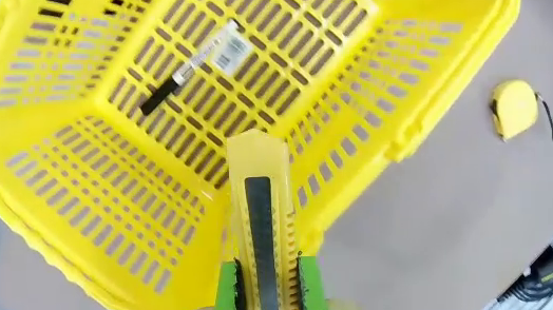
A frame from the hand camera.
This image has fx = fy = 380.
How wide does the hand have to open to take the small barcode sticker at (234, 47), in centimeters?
Roughly 4.2 centimeters
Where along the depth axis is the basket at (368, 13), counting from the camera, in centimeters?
Roughly 36.3 centimeters
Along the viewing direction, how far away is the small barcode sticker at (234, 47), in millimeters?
Roughly 385 millimeters
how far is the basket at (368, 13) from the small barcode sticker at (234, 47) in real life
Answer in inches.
Roughly 5.8 inches
